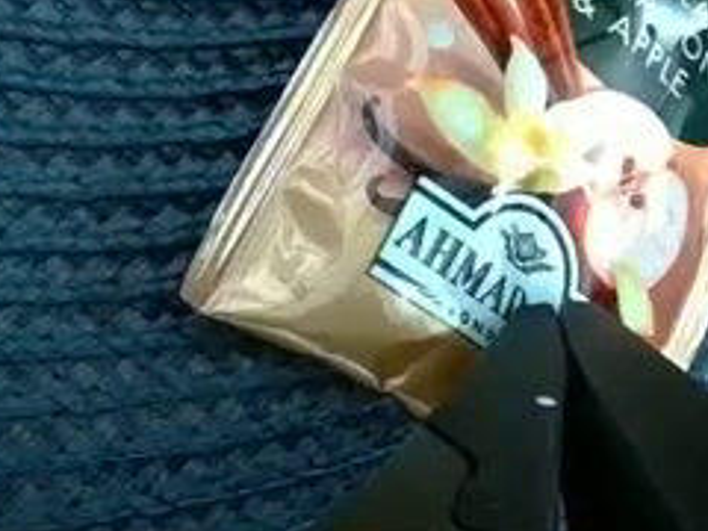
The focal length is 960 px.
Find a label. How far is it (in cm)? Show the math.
Position in the image: (476, 264)
Edge pixels: (444, 323), (523, 195)
Span in the image = √((523 - 444)² + (323 - 195)²) = 150 px
Real span ≈ 1.5 cm
Depth = focal length · real span / span in the image = 960 · 1.5 / 150 = 9.6 cm
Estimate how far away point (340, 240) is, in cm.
8.8
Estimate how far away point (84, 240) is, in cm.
7.9
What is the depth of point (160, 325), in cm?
8.1
